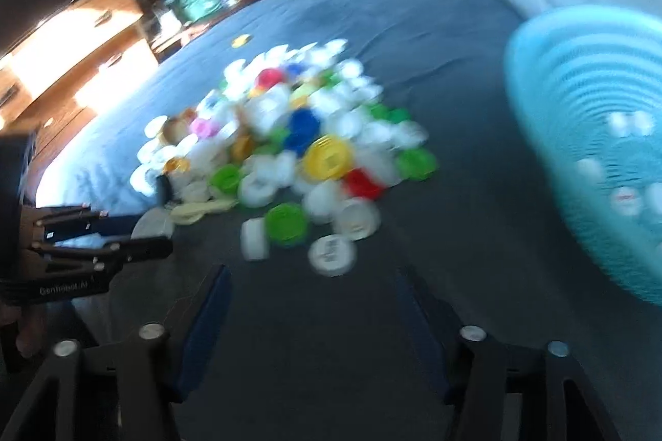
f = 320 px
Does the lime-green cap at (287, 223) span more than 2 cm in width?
Yep.
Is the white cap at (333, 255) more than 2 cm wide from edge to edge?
Yep.
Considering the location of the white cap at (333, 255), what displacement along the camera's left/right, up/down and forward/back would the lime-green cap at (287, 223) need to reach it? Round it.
Right 3 cm, then down 2 cm, then back 2 cm.
